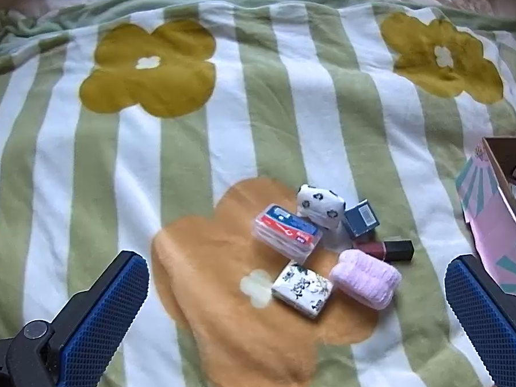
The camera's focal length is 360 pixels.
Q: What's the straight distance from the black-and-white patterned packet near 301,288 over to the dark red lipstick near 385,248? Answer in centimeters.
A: approx 12.5 cm
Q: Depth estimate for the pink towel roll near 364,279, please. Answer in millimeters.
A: Somewhere near 389 mm.
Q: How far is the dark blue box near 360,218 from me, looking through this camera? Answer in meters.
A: Looks like 0.454 m.
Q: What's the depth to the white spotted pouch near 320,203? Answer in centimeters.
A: Somewhere near 44.7 cm.
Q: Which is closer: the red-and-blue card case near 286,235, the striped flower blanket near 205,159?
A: The red-and-blue card case, it seems.
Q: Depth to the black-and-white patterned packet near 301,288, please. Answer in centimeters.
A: 39.5 cm or so.
